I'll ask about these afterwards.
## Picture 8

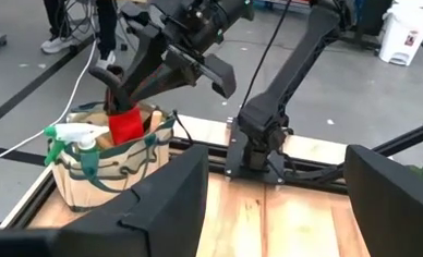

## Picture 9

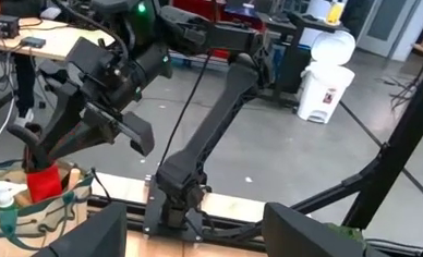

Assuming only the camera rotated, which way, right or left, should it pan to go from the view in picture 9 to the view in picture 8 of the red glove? left
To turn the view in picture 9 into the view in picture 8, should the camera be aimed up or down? down
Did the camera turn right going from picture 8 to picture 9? yes
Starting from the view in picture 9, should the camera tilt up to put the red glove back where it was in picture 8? no
